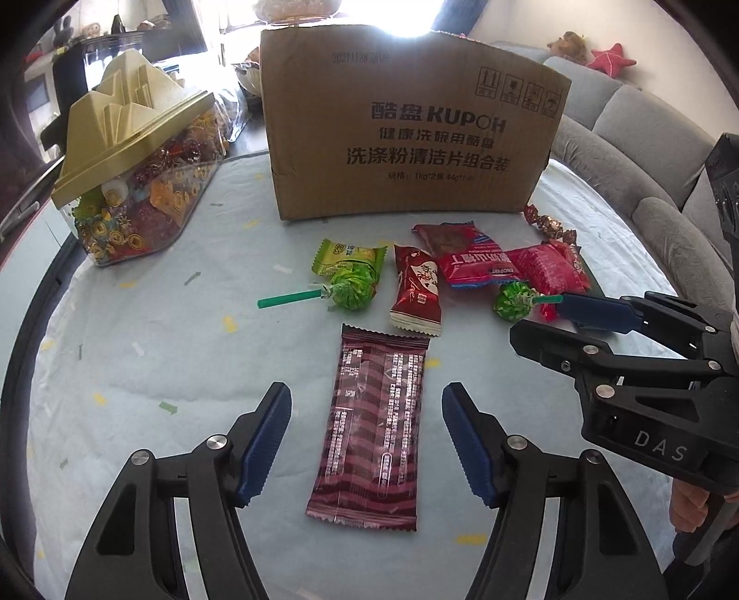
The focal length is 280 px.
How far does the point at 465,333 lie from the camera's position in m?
0.158

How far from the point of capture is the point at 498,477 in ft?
0.203

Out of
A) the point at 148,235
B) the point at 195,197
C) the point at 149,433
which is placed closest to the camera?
the point at 149,433

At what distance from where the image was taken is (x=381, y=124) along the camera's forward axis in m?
0.154

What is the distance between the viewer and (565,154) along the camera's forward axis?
741 millimetres

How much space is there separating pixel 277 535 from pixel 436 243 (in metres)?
0.188

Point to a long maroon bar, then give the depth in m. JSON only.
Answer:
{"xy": [374, 425], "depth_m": 0.119}

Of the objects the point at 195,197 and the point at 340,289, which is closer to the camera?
the point at 340,289

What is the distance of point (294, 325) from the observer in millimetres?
156

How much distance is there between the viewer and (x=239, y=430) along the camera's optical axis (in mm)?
80

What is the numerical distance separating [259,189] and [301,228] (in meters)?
0.085

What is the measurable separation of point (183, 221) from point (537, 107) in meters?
0.310

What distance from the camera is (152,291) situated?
0.547ft

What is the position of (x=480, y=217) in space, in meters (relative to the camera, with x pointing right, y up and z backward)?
(0.102, 0.087, -0.229)

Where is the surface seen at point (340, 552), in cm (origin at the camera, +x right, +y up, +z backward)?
(-1.1, -10.2, -8.9)

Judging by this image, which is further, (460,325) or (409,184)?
(409,184)

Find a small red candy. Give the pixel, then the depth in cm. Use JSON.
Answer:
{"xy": [418, 291], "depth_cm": 14.9}

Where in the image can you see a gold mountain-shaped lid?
(123, 127)

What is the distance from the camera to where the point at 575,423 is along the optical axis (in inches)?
4.83

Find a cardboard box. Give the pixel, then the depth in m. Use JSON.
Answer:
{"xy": [411, 125], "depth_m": 0.157}

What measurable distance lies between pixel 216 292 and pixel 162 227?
0.313ft

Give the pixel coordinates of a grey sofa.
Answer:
[647, 153]
